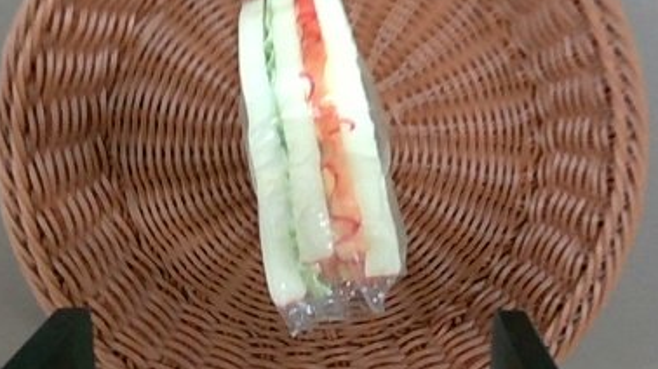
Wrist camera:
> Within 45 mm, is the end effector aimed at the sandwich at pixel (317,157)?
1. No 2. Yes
2.
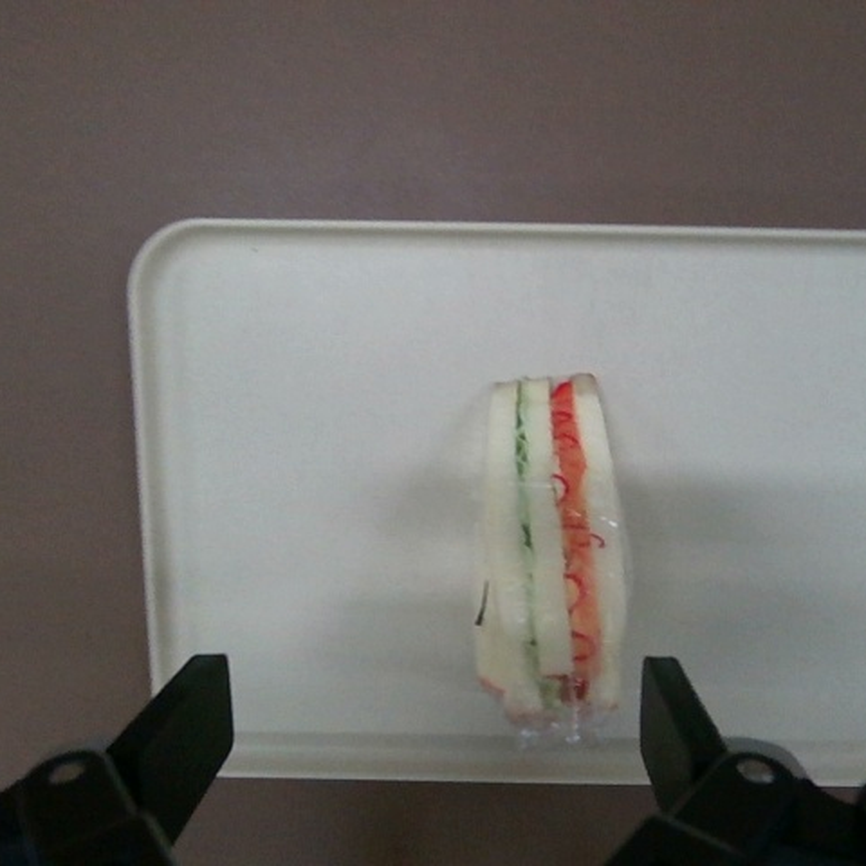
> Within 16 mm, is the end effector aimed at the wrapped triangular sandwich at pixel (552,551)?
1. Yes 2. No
2.
